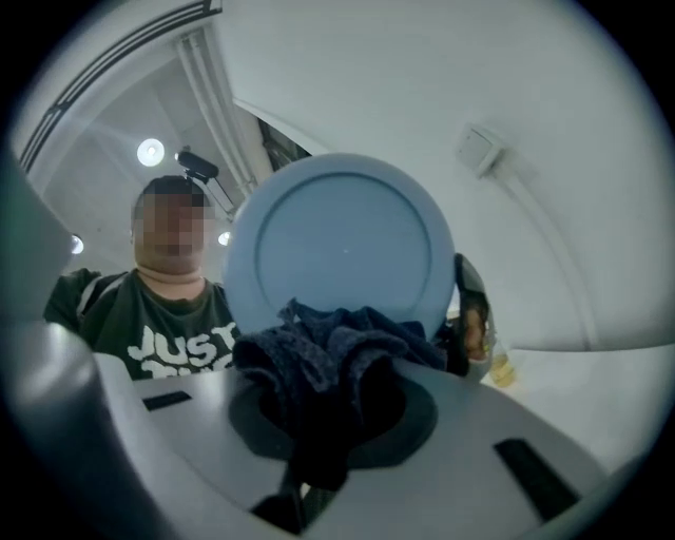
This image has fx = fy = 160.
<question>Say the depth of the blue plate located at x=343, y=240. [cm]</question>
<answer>About 13.2 centimetres</answer>
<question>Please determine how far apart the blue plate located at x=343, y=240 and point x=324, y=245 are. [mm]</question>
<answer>About 16 millimetres</answer>
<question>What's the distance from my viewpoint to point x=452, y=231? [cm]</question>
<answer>About 39.5 centimetres</answer>
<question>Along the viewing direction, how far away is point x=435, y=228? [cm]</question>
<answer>About 13.3 centimetres</answer>
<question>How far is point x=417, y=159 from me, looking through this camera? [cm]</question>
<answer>About 36.3 centimetres</answer>
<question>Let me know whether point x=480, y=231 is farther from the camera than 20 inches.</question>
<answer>No</answer>
